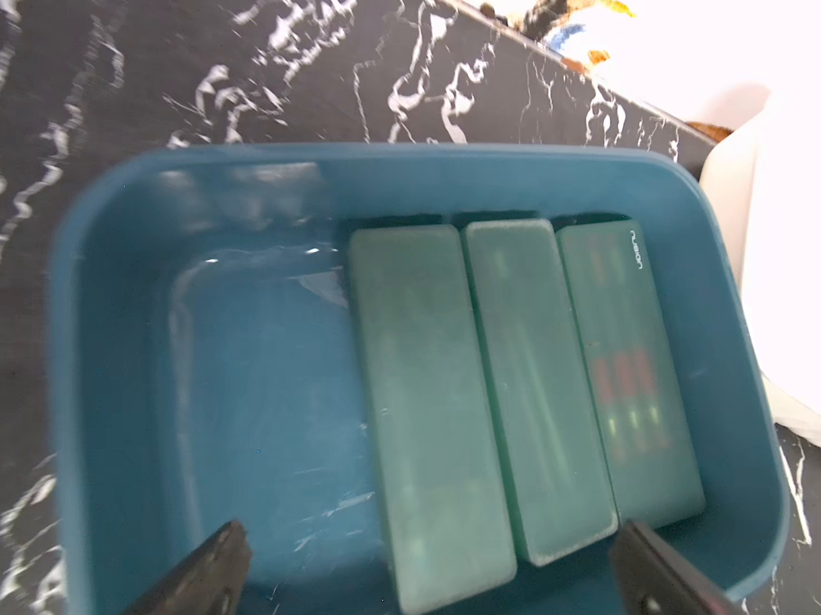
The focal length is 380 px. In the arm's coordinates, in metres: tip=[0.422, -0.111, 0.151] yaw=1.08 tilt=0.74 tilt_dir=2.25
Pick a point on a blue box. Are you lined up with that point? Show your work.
Blue box: pixel (82, 349)
Spot straight below the gripper: (357, 467)
Error right in the image ≈ -0.112 m
Error up in the image ≈ 0.052 m
Image right, in the arm's axes = (cos(yaw), sin(yaw)) = (cos(1.08), sin(1.08)) = (0.471, 0.882)
Image up, in the arm's axes = (-sin(yaw), cos(yaw)) = (-0.882, 0.471)
Move = error right * image right + error up * image up = -0.112 * (0.471, 0.882) + 0.052 * (-0.882, 0.471) = (-0.099, -0.074) m
Goal = tip + move = (0.422, -0.111) + (-0.099, -0.074) = (0.323, -0.185) m
Distance to move = sqrt((-0.099)^2 + (-0.074)^2) = 0.124 m
Lined up (within 0.02 m)? 0.124 >= 0.02, so no
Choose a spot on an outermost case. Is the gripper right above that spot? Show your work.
Outermost case: pixel (630, 373)
Spot straight below the gripper: (357, 467)
Error right in the image ≈ 0.176 m
Error up in the image ≈ 0.052 m
Image right, in the arm's axes = (cos(yaw), sin(yaw)) = (cos(1.08), sin(1.08)) = (0.471, 0.882)
Image up, in the arm's axes = (-sin(yaw), cos(yaw)) = (-0.882, 0.471)
Move = error right * image right + error up * image up = 0.176 * (0.471, 0.882) + 0.052 * (-0.882, 0.471) = (0.037, 0.180) m
Goal = tip + move = (0.422, -0.111) + (0.037, 0.180) = (0.459, 0.069) m
Distance to move = sqrt(0.037^2 + 0.180^2) = 0.184 m
Lined up (within 0.02 m)? 0.184 >= 0.02, so no
